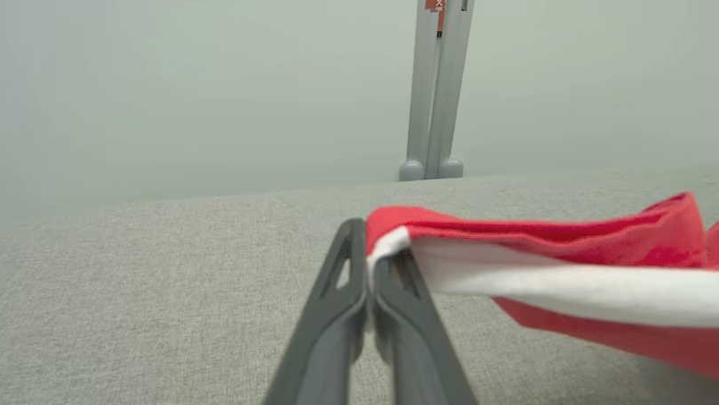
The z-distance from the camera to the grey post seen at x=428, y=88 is 0.659 m.
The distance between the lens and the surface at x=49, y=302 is 0.260 m.
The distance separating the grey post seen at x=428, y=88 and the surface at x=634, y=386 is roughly 0.519 m.
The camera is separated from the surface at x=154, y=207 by 0.358 m.
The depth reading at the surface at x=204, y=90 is 0.604 m.
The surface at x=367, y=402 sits 0.203 m from the camera.
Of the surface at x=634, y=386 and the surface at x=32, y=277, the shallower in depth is the surface at x=634, y=386.
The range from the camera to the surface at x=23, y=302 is 0.261 m.
